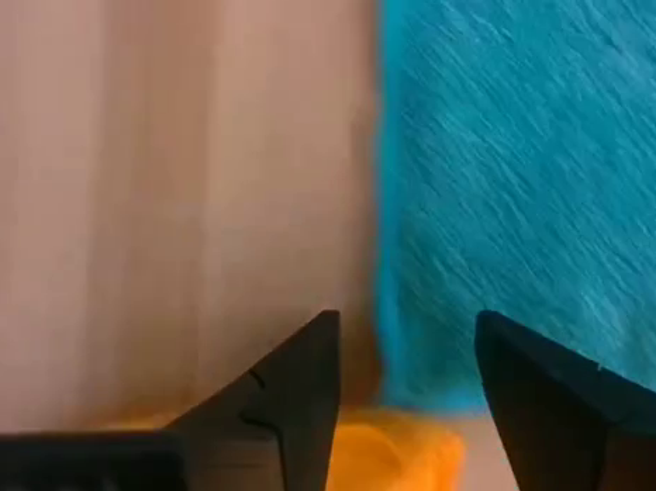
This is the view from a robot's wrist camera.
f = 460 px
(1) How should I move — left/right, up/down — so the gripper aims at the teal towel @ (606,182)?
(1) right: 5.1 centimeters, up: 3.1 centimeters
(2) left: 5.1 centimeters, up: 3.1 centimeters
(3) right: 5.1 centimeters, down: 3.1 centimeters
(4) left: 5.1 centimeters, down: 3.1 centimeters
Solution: (1)
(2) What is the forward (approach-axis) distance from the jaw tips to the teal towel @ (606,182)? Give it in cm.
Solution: 2.6 centimeters
